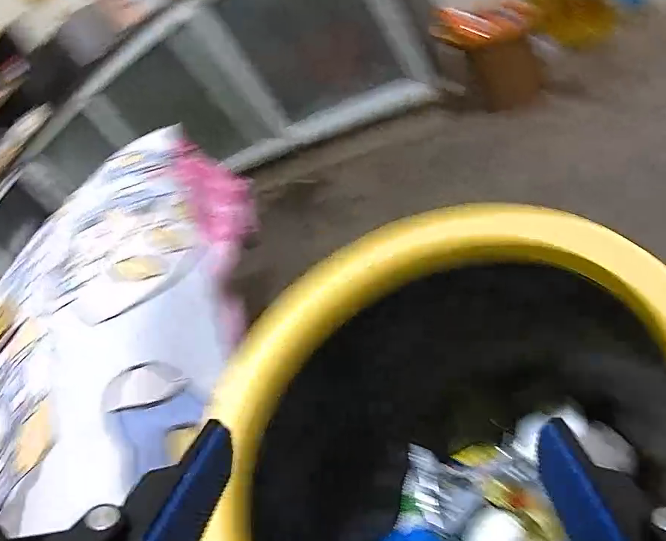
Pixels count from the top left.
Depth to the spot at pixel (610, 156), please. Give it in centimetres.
about 86.8 cm
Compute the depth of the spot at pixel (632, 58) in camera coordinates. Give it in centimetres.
about 104.1 cm
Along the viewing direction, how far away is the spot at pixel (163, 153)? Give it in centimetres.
about 73.1 cm
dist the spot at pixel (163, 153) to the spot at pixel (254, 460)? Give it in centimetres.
about 61.9 cm
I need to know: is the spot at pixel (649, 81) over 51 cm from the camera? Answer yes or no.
yes
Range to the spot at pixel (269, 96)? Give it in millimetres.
about 1314 mm
